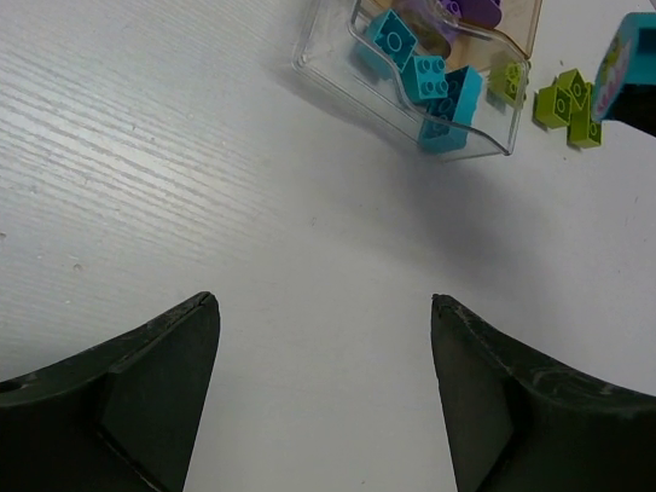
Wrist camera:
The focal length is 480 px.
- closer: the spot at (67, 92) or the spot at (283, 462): the spot at (67, 92)
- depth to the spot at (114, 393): 82mm
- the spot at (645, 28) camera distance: 215mm
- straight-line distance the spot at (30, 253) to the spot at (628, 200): 658mm
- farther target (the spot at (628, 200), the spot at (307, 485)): the spot at (628, 200)
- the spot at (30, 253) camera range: 227mm
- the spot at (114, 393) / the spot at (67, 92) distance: 207mm
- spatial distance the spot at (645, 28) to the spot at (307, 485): 320mm
